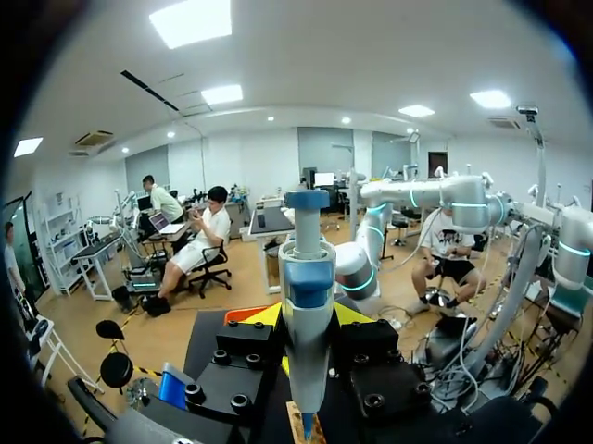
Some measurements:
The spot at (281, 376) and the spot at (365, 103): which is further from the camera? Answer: The spot at (365, 103) lies farther out.
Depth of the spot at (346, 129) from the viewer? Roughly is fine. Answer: Roughly 17 feet from the viewpoint.
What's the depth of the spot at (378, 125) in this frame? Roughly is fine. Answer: Roughly 15 feet from the viewpoint.
